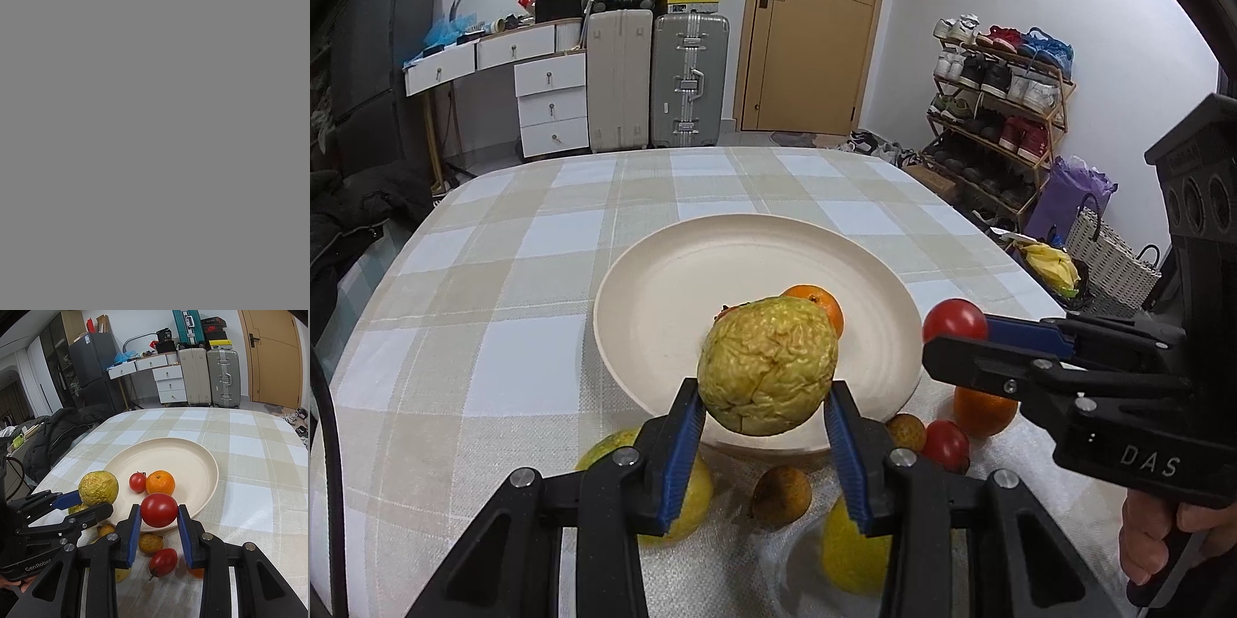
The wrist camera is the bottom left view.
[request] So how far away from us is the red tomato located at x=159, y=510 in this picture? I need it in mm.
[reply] 107 mm from the camera.
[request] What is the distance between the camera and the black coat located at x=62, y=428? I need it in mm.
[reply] Looks like 701 mm.
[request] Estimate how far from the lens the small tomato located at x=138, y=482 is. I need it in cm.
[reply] Depth: 22 cm.
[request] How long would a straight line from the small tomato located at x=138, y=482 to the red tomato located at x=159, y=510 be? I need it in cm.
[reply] The distance is about 12 cm.
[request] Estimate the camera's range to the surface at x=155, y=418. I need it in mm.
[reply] The depth is 484 mm.
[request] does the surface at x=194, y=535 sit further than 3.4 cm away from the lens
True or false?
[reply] true
